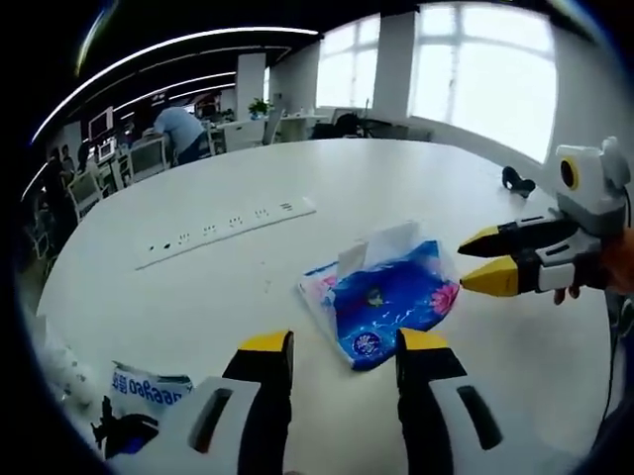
Q: Calculate the distance from the surface at x=333, y=97 to the surface at x=423, y=243.
(A) 188 cm (B) 401 cm
A: (B) 401 cm
Q: what depth is the surface at x=410, y=199 at
(A) 18 cm (B) 38 cm
A: (B) 38 cm
Q: Determine whether the surface at x=350, y=91 is positioned at a distance of less than 120 cm from the camera.
(A) Yes (B) No
A: (B) No
Q: Would you say the surface at x=423, y=243 lies more than 8.7 cm from where the camera is?
(A) No (B) Yes
A: (B) Yes
Q: What is the distance between the camera and the surface at x=237, y=107?
(A) 166 cm (B) 392 cm (C) 602 cm (D) 255 cm
A: (B) 392 cm
Q: how far away is the surface at x=333, y=97 from the camera in this shot
(A) 163 cm (B) 317 cm
A: (B) 317 cm
Q: Based on this photo, what's the distance between the surface at x=350, y=91 and the surface at x=237, y=107?
(A) 303 cm (B) 579 cm (C) 159 cm (D) 83 cm
A: (A) 303 cm
Q: Estimate how far from the lens the surface at x=395, y=258 is.
(A) 19 cm (B) 83 cm (C) 39 cm
A: (A) 19 cm
